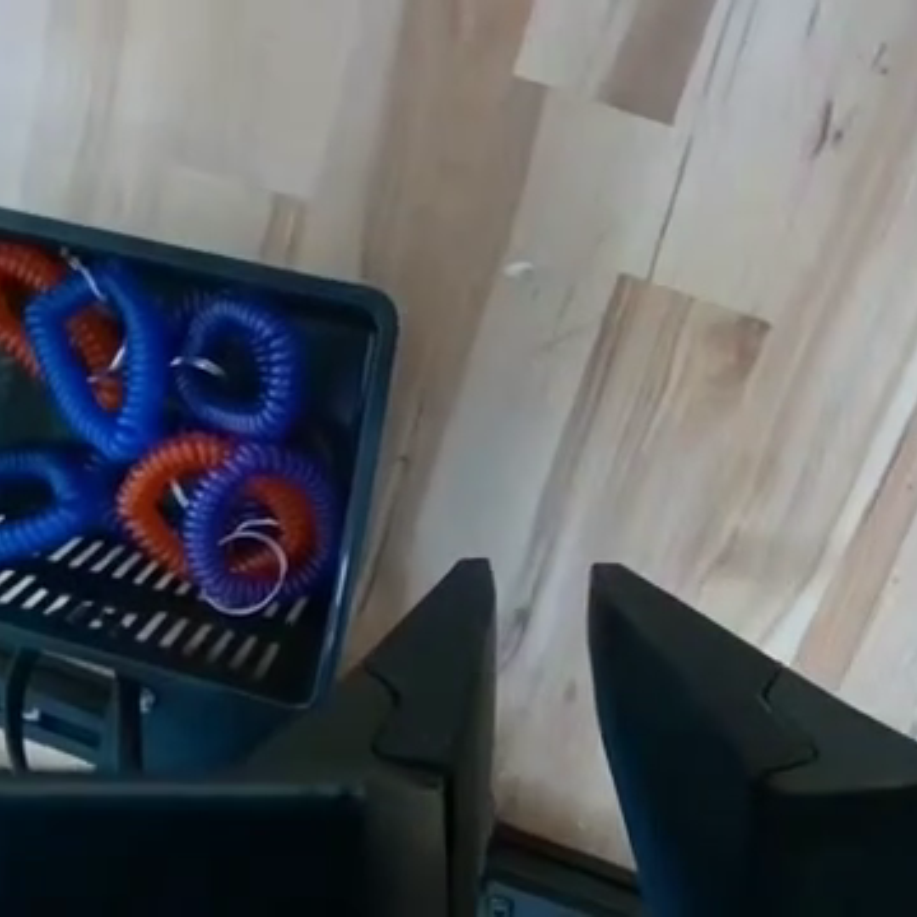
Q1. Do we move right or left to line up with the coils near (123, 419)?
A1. Left.

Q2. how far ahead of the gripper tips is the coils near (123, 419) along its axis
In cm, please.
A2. 11.7 centimeters.

